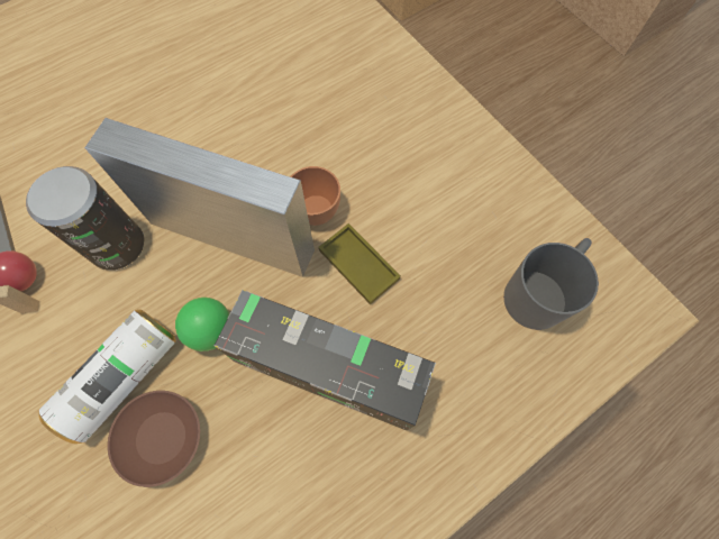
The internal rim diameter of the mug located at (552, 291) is 0.072 m.
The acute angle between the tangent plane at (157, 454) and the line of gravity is 90 deg.
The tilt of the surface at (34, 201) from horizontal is 2 deg.
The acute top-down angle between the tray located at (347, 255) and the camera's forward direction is 43 deg.
